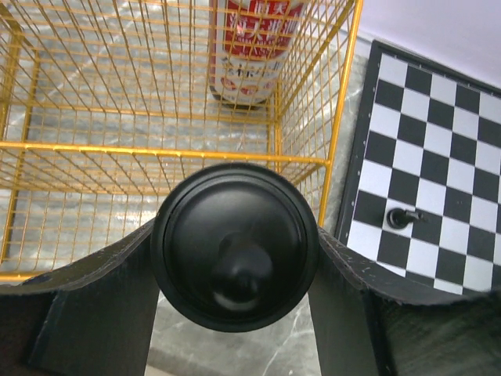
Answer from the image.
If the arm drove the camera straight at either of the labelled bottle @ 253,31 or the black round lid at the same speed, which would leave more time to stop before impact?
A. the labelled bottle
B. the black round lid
A
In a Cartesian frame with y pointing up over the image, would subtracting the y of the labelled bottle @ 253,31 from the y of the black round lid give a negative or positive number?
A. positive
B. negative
B
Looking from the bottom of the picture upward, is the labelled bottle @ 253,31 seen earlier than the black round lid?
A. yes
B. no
B
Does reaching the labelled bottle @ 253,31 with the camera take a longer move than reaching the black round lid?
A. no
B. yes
B
